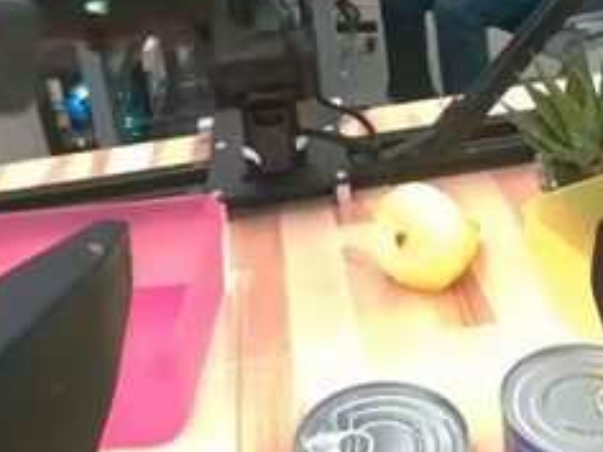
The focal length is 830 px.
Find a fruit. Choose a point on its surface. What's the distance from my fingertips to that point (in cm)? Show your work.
Where the fingertips would meet: at (378, 254), depth: about 11.0 cm
Fruit: at (425, 251), depth: about 54.8 cm
Forward = object depth - fingertip depth = 54.8 - 11.0 = 43.8 cm
Right of the fingertips: about 7.2 cm
Down from the fingertips: about 7.5 cm
Total distance = sqrt(forward^2 + right^2 + down^2) = sqrt(43.8^2 + 7.2^2 + 7.5^2) = 45.0 cm
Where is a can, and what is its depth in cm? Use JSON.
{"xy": [384, 445], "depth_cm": 39.6}
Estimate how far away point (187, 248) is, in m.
0.62
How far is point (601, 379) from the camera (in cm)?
41.6
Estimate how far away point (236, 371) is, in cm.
51.3
